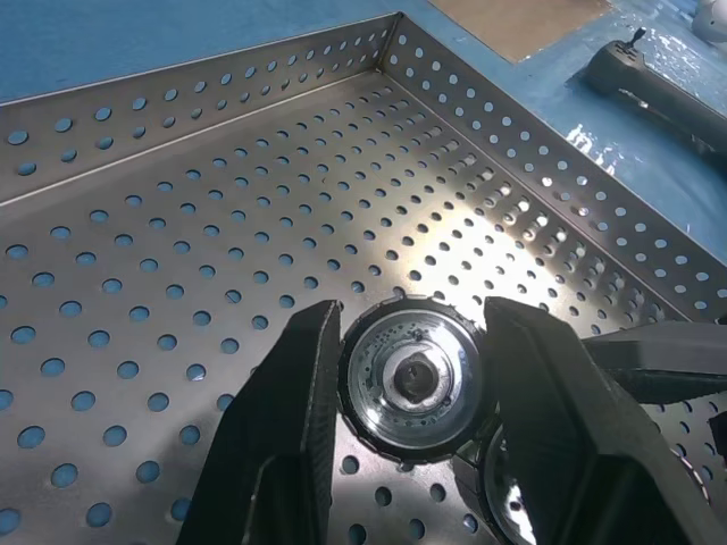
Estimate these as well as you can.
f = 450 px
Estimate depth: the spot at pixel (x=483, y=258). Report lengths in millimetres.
About 231 millimetres
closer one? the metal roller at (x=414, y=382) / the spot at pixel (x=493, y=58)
The metal roller at (x=414, y=382)
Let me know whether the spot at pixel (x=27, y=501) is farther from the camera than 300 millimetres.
No
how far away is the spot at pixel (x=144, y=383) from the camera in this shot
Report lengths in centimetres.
About 14.0 centimetres
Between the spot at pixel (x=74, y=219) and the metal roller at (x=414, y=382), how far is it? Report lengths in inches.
About 5.6 inches
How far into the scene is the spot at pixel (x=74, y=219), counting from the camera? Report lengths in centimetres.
About 16.3 centimetres
